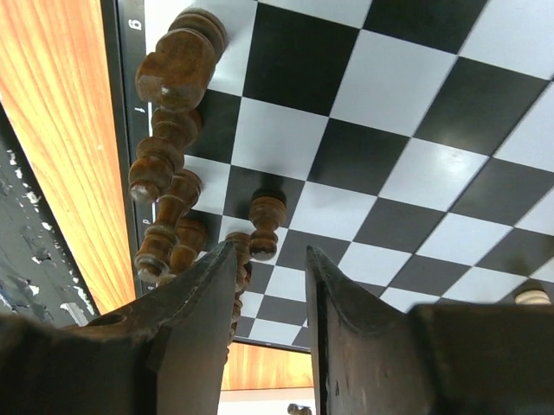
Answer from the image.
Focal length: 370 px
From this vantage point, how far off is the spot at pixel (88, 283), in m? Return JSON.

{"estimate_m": 0.263}

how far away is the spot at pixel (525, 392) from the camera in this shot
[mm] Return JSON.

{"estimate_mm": 29}

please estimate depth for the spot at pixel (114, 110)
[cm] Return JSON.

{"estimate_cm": 14.0}

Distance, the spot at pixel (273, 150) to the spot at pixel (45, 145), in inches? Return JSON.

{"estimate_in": 4.4}

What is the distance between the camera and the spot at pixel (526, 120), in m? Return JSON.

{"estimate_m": 0.126}

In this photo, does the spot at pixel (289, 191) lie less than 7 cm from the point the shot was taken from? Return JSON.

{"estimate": false}

